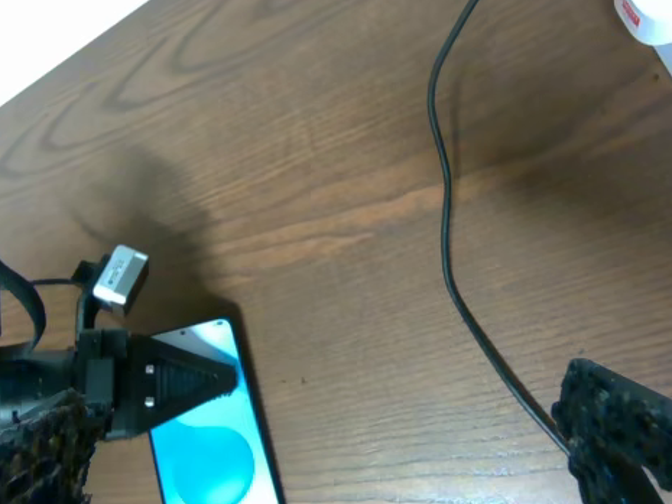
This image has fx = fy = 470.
**Question:** What's the depth to the spot at pixel (x=490, y=88)?
(A) 9 centimetres
(B) 14 centimetres
(C) 33 centimetres
(D) 22 centimetres
**Answer:** (C) 33 centimetres

**Question:** Given the spot at pixel (x=282, y=355) and the spot at pixel (x=52, y=246), return the one farther from the camera.
(A) the spot at pixel (x=52, y=246)
(B) the spot at pixel (x=282, y=355)
**Answer:** (A) the spot at pixel (x=52, y=246)

**Question:** Where along the depth axis is the spot at pixel (x=304, y=350), counting from the camera?
(A) 90 centimetres
(B) 56 centimetres
(C) 34 centimetres
**Answer:** (C) 34 centimetres

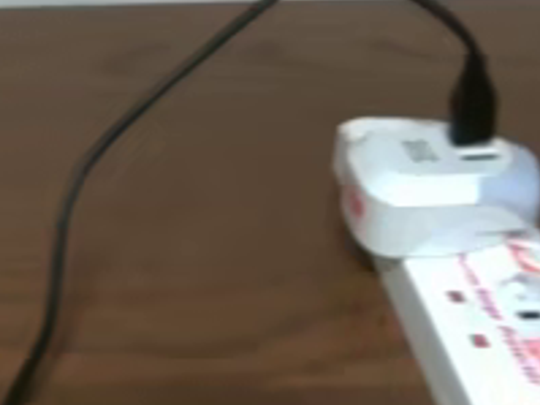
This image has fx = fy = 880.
**Question:** What's the depth to the spot at pixel (x=158, y=376)?
(A) 12 centimetres
(B) 32 centimetres
(C) 20 centimetres
(D) 7 centimetres
**Answer:** (B) 32 centimetres

**Question:** Given the spot at pixel (x=23, y=300) and the spot at pixel (x=522, y=112), return the one farther from the camera.
(A) the spot at pixel (x=23, y=300)
(B) the spot at pixel (x=522, y=112)
**Answer:** (B) the spot at pixel (x=522, y=112)

**Question:** Where along the depth axis is the spot at pixel (x=492, y=44), counting from the camera?
(A) 120 centimetres
(B) 57 centimetres
(C) 27 centimetres
(D) 13 centimetres
**Answer:** (B) 57 centimetres

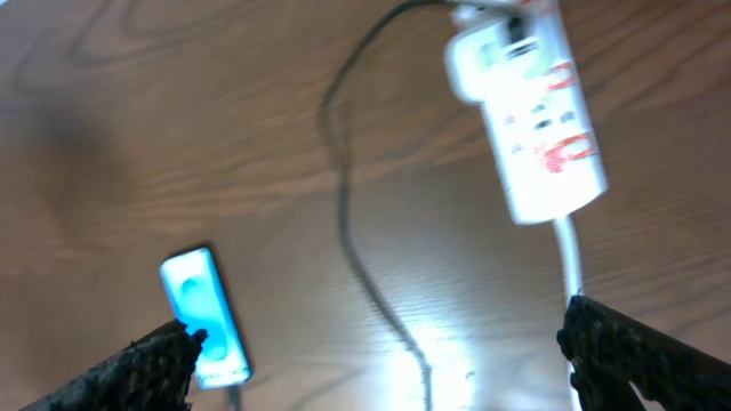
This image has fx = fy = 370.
**Question:** What's the depth to the spot at pixel (x=281, y=110)?
(A) 25 centimetres
(B) 17 centimetres
(C) 37 centimetres
**Answer:** (C) 37 centimetres

**Question:** Given the spot at pixel (x=648, y=66) and the spot at pixel (x=235, y=190), return the one farther from the camera.
(A) the spot at pixel (x=235, y=190)
(B) the spot at pixel (x=648, y=66)
**Answer:** (A) the spot at pixel (x=235, y=190)

**Question:** Where along the depth axis is the spot at pixel (x=668, y=145), counting from the camera?
(A) 28 centimetres
(B) 16 centimetres
(C) 48 centimetres
**Answer:** (A) 28 centimetres

